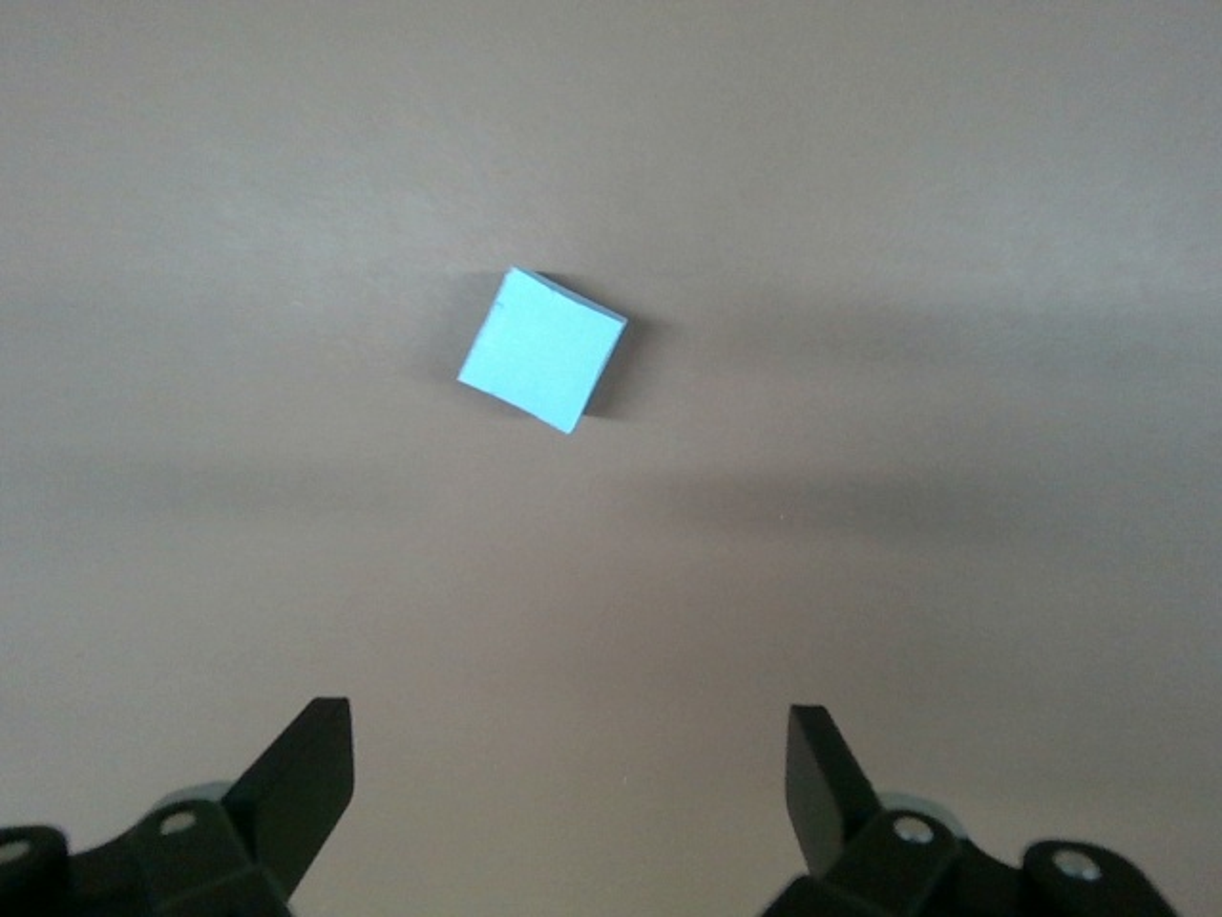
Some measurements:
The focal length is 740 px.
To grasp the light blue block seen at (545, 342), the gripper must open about 2.3 in.
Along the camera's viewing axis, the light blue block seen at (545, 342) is 13.6 in out.
